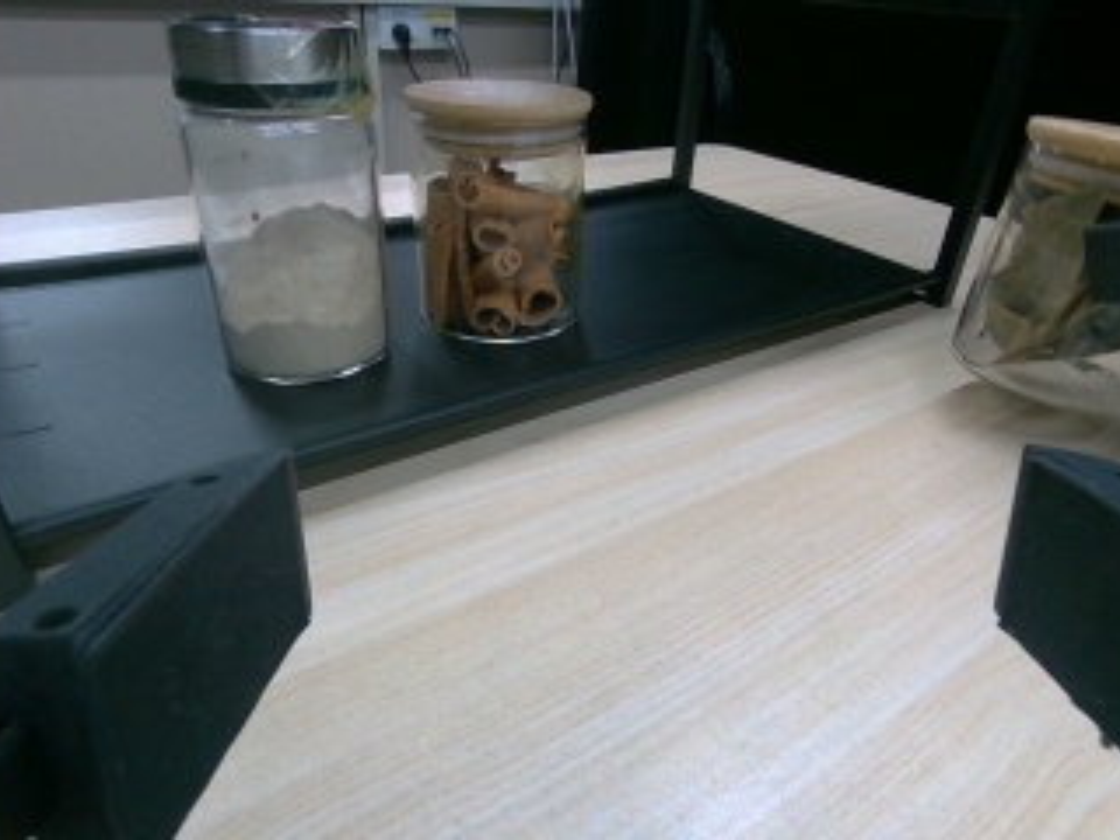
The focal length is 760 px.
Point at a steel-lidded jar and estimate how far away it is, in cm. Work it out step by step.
Position in the image: (274, 96)
Opposite edges: (198, 205), (376, 189)
Apparent size = sqrt((376 - 198)**2 + (205 - 189)**2) = 179 px
Real size ~ 5.7 cm
Depth = focal length * real size / apparent size = 760 * 5.7 / 179 = 24.2 cm
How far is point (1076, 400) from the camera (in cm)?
27.1
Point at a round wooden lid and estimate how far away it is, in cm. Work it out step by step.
Position in the image: (460, 103)
Opposite edges: (411, 105), (589, 105)
Apparent size = 589 - 411 = 178 px
Real size ~ 6.9 cm
Depth = focal length * real size / apparent size = 760 * 6.9 / 178 = 29.5 cm
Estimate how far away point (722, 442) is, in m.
0.28
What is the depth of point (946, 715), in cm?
17.7
